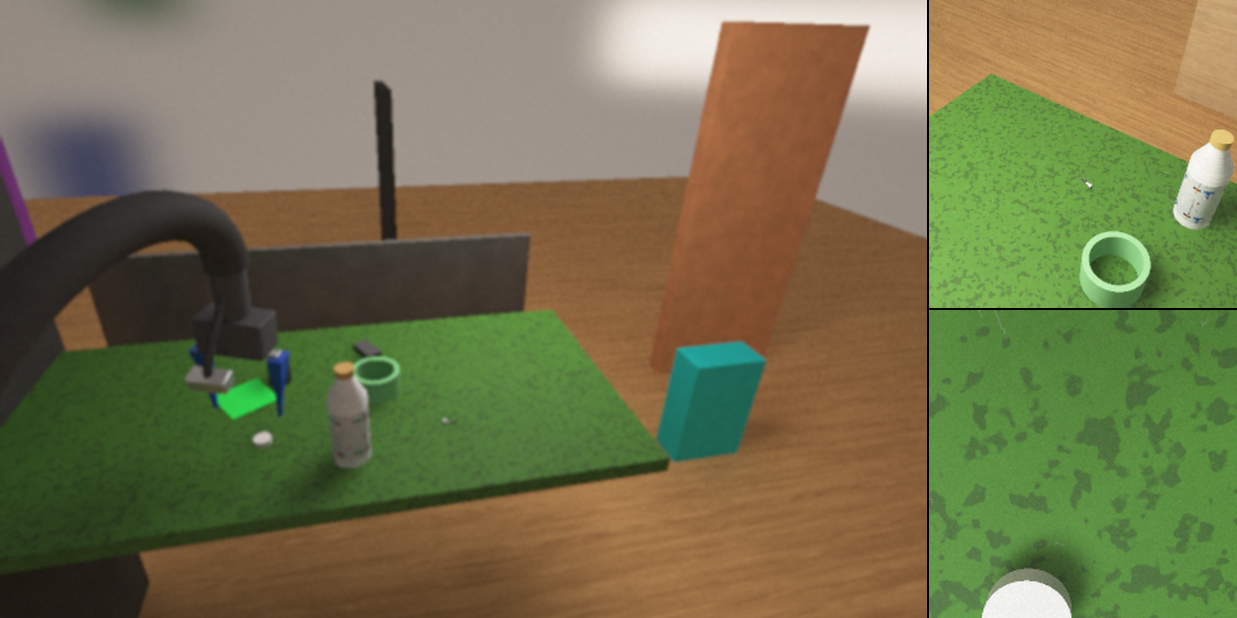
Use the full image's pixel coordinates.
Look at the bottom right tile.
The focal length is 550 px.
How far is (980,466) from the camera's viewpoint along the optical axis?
0.173 m

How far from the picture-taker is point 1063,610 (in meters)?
0.170

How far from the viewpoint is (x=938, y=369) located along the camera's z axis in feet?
0.551

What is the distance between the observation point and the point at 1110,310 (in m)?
0.166

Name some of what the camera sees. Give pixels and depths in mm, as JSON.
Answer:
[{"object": "cap", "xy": [1027, 616], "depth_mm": 170}]
